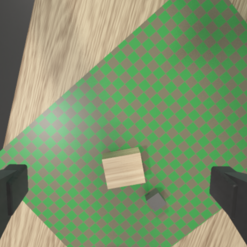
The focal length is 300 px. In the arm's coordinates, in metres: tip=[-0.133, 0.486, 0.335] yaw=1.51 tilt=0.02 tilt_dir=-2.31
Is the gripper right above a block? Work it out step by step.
Block: at (123, 168)
Spot straight below the gripper: (113, 108)
Gap right in the image ~ 0.015 m
Gap up in the image ~ -0.085 m
Image right, in the arm's axes = (cos(yaw), sin(yaw)) = (cos(1.51), sin(1.51)) = (0.061, 0.998)
Image up, in the arm's axes = (-sin(yaw), cos(yaw)) = (-0.998, 0.061)
Move = gap right * image right + gap up * image up = 0.015 * (0.061, 0.998) + (-0.085) * (-0.998, 0.061) = (0.086, 0.010) m
New position = tip + move = (-0.133, 0.486) + (0.086, 0.010) = (-0.047, 0.496) m
Distance to move = sqrt(0.086**2 + 0.010**2) = 0.087 m
Lined up (within 0.02 m)? 0.087 >= 0.02, so no
